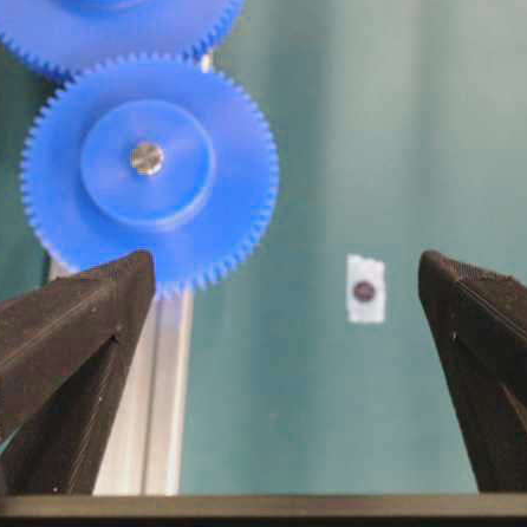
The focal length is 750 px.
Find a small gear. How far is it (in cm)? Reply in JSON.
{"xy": [151, 151], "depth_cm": 29.3}
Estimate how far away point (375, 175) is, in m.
0.391
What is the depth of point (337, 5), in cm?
41.4
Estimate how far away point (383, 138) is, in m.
0.397
